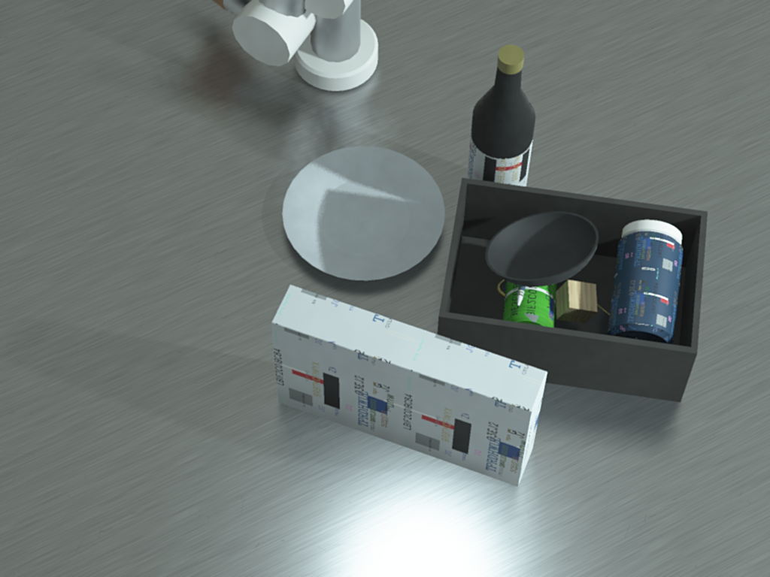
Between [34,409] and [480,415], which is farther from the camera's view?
[34,409]

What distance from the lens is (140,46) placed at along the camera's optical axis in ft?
7.642

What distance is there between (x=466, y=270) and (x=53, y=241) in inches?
20.76

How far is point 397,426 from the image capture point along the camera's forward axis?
1976mm

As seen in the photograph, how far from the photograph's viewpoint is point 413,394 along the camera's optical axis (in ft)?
6.213

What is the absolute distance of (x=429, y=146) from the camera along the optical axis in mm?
2246

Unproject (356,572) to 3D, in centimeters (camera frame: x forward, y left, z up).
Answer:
(193.0, 3.2, -32.4)

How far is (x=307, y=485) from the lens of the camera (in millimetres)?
1986

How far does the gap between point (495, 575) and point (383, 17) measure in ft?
2.739

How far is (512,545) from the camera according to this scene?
1.950m

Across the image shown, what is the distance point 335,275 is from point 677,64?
0.584m

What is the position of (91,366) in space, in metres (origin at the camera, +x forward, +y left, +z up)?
(2.067, 0.358, -0.095)

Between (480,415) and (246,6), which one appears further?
(246,6)

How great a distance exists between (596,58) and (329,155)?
1.331 feet

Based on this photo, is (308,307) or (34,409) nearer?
(308,307)

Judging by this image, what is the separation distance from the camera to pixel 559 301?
2048mm

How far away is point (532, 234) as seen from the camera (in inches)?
81.41
